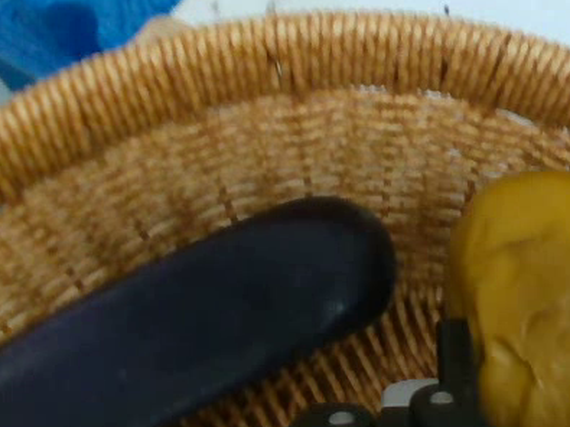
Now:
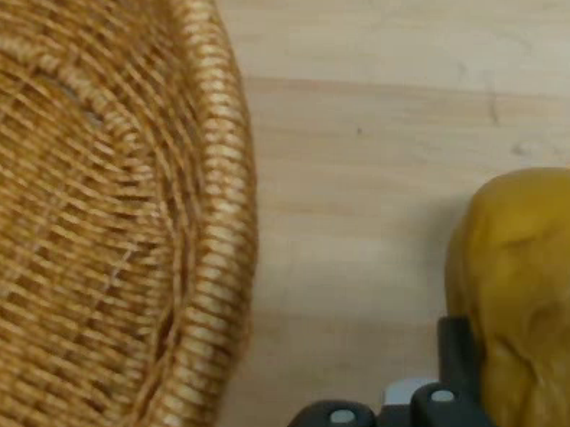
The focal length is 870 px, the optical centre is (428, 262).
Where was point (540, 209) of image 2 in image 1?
moved
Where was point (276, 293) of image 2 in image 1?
out of view
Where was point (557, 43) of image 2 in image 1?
out of view
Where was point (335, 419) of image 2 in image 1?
on the gripper
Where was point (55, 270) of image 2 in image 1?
out of view
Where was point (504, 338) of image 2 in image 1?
moved
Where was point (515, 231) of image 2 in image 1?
moved
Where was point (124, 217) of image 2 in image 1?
out of view
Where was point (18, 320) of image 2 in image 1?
out of view
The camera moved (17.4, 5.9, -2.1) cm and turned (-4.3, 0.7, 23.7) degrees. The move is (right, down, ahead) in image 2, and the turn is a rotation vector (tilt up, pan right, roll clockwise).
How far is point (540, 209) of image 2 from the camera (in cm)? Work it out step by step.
In image 1: it moved, so can't triangulate
Depth: about 18.7 cm
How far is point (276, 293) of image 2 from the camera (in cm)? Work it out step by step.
In image 1: out of view, so can't triangulate
Depth: about 24.8 cm
